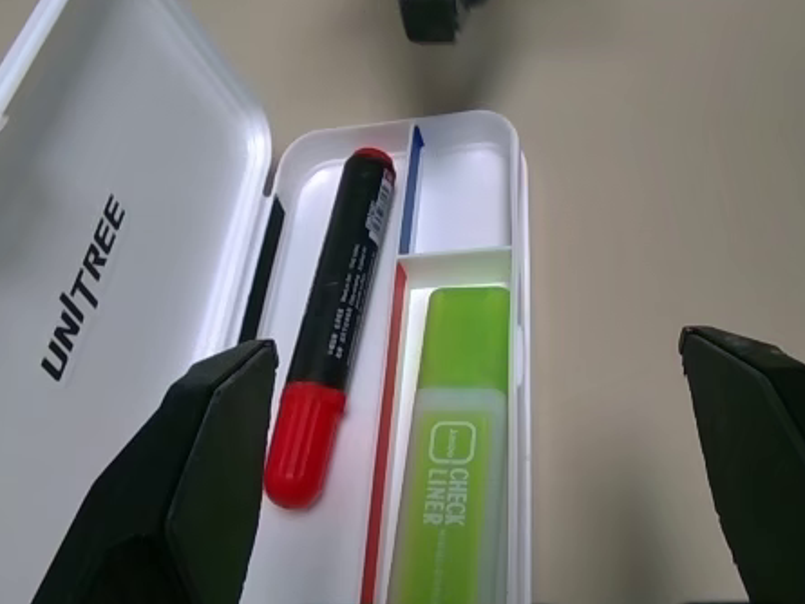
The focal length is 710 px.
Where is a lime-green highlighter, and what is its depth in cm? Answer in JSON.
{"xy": [453, 507], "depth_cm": 17.2}
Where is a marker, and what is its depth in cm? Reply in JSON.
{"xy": [312, 402], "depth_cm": 19.4}
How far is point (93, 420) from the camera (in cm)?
17.0
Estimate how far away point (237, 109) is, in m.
0.238
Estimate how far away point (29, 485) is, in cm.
15.1
